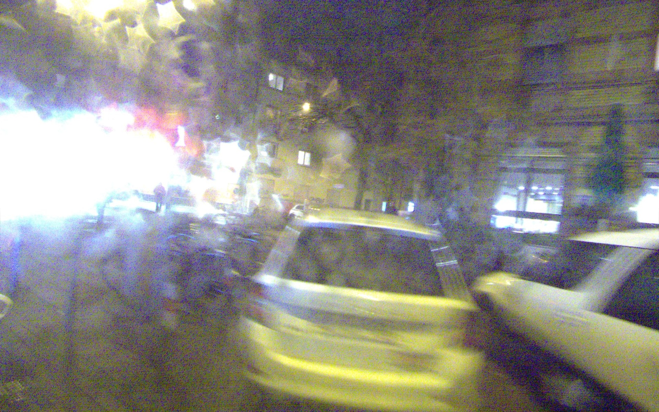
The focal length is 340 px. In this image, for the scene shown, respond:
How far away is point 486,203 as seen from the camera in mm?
10444

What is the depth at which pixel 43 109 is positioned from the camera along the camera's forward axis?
24.3m

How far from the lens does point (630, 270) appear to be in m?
2.32

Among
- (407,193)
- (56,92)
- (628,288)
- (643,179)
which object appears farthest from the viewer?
(407,193)

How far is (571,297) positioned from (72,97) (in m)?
30.6

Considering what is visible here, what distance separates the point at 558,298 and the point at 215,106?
3349 millimetres

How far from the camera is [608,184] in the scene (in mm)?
7310

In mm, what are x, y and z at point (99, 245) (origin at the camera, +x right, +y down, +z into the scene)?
(-4917, 630, 7202)

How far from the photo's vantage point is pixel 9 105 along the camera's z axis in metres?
22.8

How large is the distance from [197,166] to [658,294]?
28466 mm

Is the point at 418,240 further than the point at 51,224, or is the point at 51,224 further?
the point at 51,224

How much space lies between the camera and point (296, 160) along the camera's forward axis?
111 feet

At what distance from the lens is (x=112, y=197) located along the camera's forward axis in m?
10.6

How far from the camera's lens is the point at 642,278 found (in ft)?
7.52

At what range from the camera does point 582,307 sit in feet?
8.39

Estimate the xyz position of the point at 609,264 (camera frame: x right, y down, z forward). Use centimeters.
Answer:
(200, 34, 244)

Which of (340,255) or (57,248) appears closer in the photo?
(340,255)

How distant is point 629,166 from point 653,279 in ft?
28.8

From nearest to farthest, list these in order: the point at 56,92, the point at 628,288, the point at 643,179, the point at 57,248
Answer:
the point at 628,288
the point at 57,248
the point at 643,179
the point at 56,92

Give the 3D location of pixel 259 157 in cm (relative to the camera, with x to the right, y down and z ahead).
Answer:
(-653, -505, 3101)

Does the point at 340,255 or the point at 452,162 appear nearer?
the point at 340,255

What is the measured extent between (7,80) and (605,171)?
3247 centimetres

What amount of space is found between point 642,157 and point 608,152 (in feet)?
7.42
